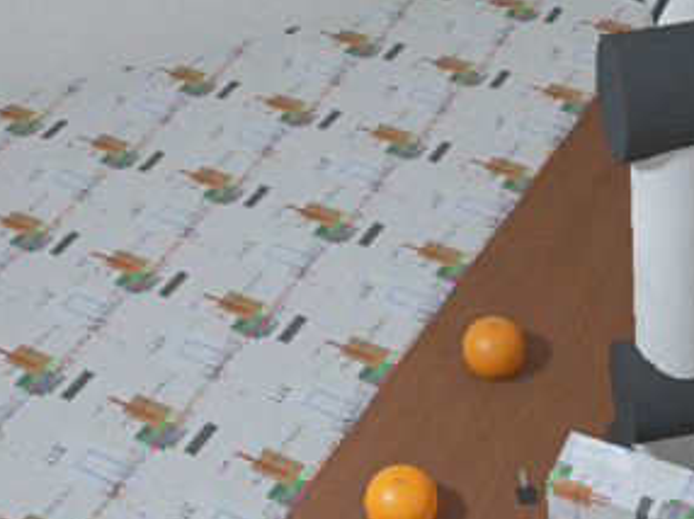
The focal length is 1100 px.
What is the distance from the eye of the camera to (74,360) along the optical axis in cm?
264.7

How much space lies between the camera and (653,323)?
1.004 m

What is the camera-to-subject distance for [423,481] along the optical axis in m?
1.121

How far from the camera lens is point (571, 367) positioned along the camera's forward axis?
127.8 centimetres

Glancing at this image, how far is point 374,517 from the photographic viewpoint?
1.118 meters

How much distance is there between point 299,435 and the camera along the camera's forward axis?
7.819 feet
